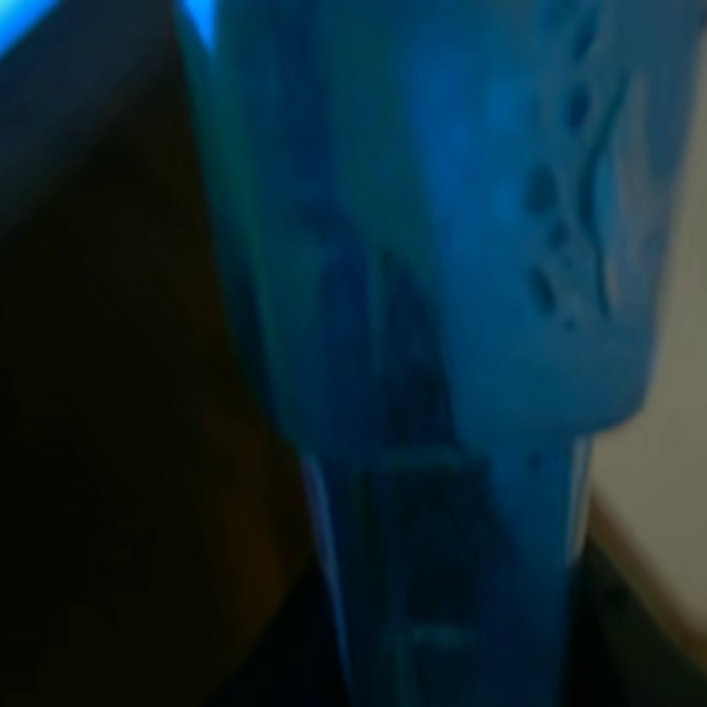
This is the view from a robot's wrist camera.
**Question:** Am I supposed to move up or down in my camera frame to point at the bottle seen at [442, 136]?
**Answer:** Up.

